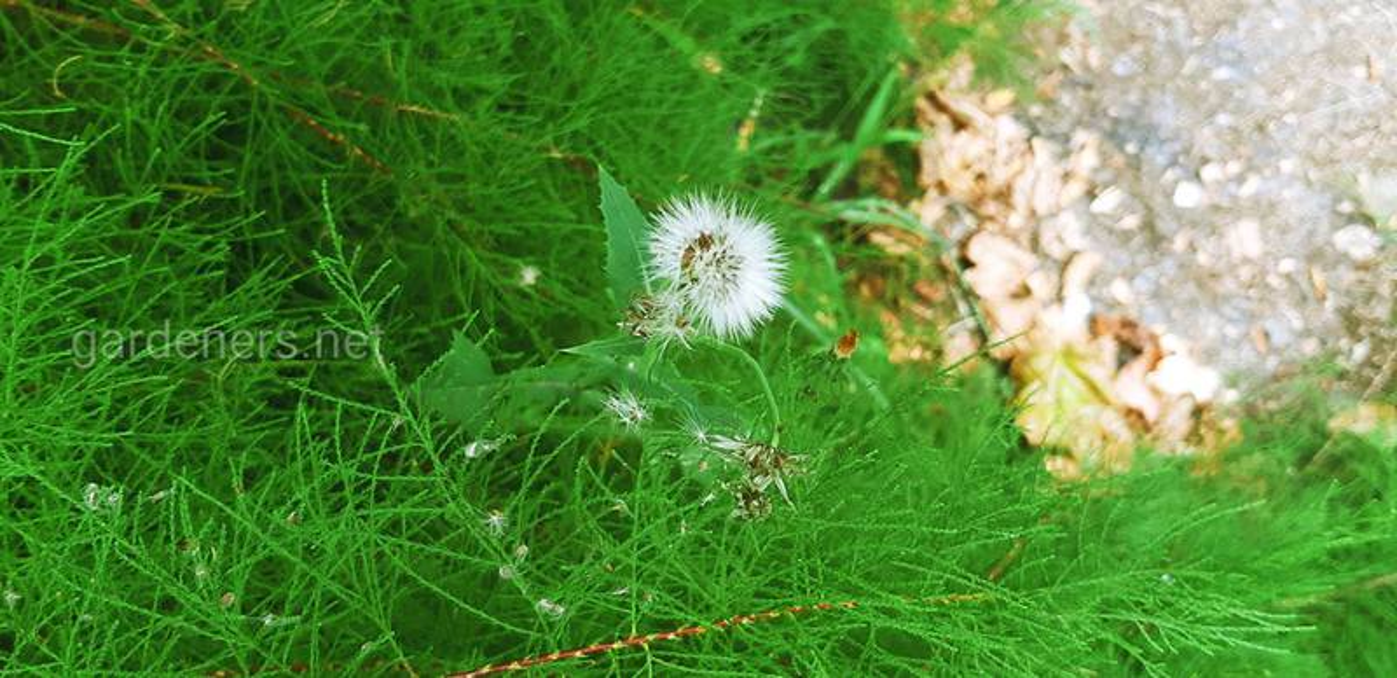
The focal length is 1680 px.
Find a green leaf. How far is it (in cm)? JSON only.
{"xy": [622, 242], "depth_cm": 37.3}
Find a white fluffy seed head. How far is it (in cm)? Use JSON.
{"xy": [718, 264], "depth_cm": 34.9}
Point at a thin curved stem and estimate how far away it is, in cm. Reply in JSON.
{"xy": [760, 380], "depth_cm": 34.9}
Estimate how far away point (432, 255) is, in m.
0.482
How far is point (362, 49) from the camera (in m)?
0.479
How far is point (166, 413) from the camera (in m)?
0.428
